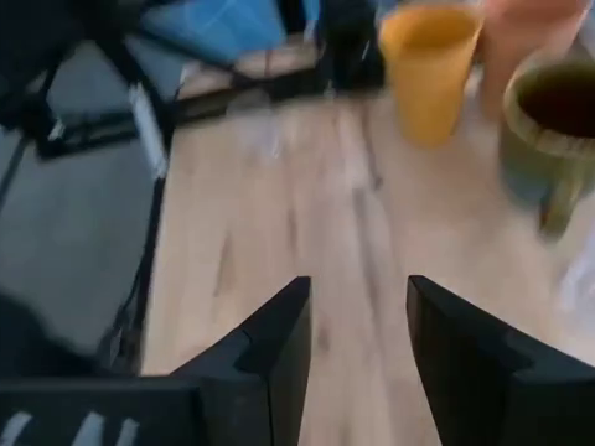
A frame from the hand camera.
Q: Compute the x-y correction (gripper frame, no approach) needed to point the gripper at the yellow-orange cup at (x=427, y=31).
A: 80 millimetres to the right, 92 millimetres up
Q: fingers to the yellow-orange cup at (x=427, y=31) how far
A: 335 millimetres
